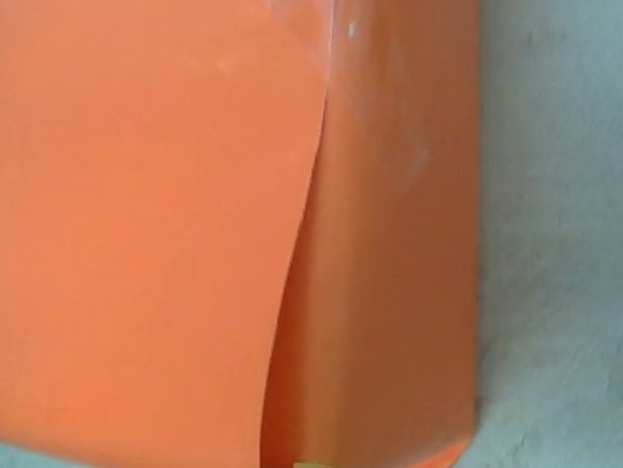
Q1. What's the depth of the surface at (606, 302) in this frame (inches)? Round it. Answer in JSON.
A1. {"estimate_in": 6}

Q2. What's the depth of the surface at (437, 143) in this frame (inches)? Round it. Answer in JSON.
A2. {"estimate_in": 6}

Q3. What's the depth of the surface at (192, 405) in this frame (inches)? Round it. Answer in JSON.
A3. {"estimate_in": 5}

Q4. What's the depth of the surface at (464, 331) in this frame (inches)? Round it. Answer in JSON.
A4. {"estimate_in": 6}

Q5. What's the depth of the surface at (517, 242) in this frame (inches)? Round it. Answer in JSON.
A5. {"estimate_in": 6}

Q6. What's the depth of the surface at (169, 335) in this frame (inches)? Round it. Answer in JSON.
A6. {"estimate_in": 5}

